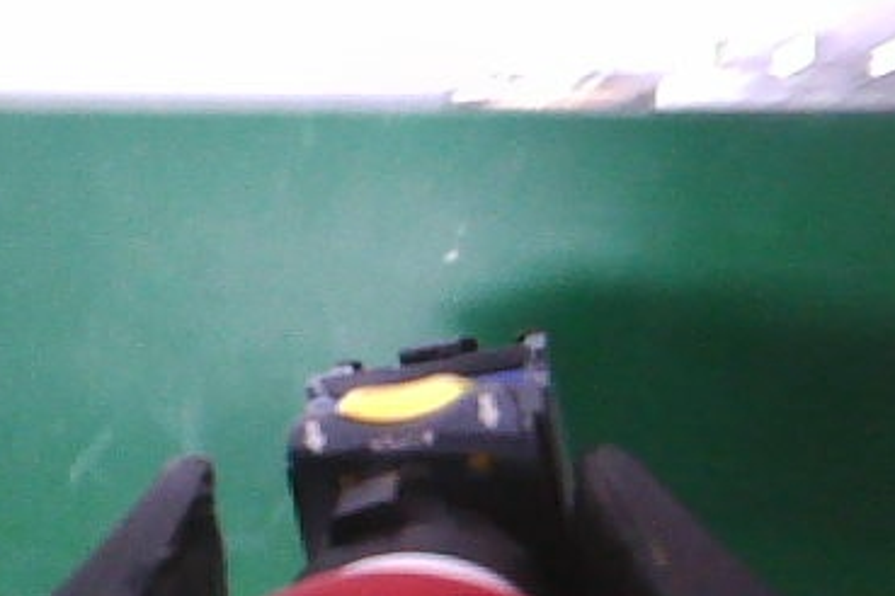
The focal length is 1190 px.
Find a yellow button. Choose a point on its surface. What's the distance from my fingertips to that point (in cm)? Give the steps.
Where the fingertips would meet: pixel (423, 549), depth ~ 11.7 cm
Yellow button: pixel (408, 400), depth ~ 11.6 cm
Forward = object depth - fingertip depth = 11.6 - 11.7 = -0.1 cm
Right of the fingertips ~ -0.1 cm
Down from the fingertips ~ -1.4 cm
Straight-line distance = sqrt(forward**2 + right**2 + down**2) = sqrt((-0.1)**2 + (-0.1)**2 + (-1.4)**2) = 1.4 cm
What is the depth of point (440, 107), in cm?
19.0
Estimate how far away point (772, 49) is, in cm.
24.6
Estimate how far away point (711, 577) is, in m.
0.09
